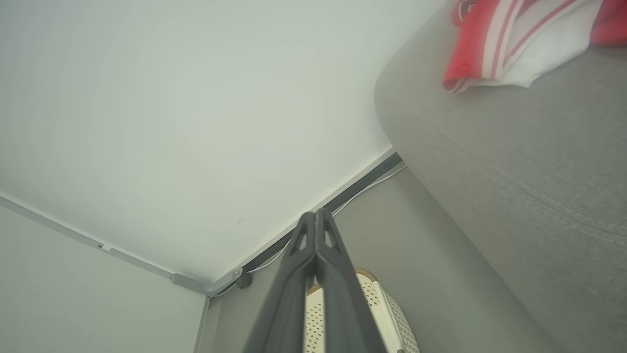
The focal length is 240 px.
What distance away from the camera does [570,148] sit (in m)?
0.160

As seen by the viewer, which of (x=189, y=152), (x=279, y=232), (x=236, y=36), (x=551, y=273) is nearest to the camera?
(x=551, y=273)

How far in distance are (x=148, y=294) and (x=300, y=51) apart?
906 mm

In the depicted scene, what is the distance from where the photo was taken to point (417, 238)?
1.925ft

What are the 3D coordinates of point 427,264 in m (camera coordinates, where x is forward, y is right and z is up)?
(0.534, 0.258, -0.152)

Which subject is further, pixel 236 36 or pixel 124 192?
pixel 124 192

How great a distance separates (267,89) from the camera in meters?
0.605

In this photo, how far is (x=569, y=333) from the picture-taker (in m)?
0.201

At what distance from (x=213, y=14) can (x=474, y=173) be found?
0.576 metres

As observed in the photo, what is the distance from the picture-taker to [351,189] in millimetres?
824

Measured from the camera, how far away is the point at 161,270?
91.9 cm

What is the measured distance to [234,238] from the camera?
0.902 metres

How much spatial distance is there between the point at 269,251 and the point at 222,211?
0.257 metres

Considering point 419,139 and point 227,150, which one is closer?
point 419,139

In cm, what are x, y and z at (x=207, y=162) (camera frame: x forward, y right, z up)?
(70.1, -30.0, 9.9)

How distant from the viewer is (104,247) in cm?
80.4

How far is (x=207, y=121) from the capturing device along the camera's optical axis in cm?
63.3

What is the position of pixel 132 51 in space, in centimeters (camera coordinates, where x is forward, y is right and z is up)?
(51.9, -39.2, 31.8)

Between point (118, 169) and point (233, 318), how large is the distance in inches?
25.12

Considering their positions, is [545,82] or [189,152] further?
[189,152]

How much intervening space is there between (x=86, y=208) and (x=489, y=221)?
100.1 centimetres

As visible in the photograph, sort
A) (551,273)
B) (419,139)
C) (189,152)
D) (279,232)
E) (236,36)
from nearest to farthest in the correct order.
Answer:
1. (551,273)
2. (419,139)
3. (236,36)
4. (189,152)
5. (279,232)

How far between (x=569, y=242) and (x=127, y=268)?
42.24 inches
